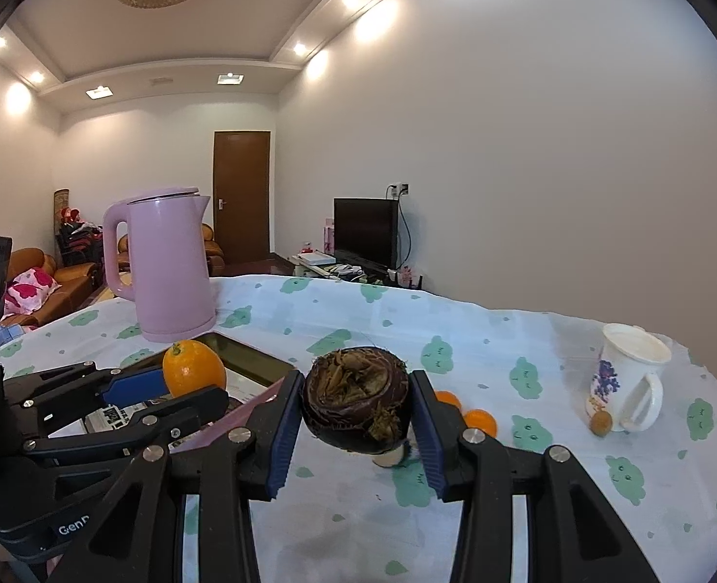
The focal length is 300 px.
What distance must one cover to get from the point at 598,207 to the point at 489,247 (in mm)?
606

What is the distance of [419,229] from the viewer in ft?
5.909

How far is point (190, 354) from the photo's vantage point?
13.2 centimetres

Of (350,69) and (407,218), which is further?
(350,69)

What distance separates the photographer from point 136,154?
299.6 centimetres

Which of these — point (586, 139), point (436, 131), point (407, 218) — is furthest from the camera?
point (407, 218)

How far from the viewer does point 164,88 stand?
9.158ft

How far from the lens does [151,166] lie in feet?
10.428

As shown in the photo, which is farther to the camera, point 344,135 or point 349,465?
point 344,135

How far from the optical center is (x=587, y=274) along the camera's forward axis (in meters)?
0.960

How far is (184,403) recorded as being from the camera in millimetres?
114

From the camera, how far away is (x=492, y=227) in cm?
135.5

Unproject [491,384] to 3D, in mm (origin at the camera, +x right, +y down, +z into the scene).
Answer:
(160, 110, 320)

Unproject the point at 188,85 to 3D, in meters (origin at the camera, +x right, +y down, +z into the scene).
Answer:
(-2.346, -2.907, 2.925)

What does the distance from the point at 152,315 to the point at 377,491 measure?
0.392 m

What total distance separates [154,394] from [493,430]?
0.823 feet

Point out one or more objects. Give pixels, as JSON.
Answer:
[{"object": "small brown nut", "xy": [601, 423]}, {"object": "white flowered mug", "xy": [627, 379]}]

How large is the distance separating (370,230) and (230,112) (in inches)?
134.48
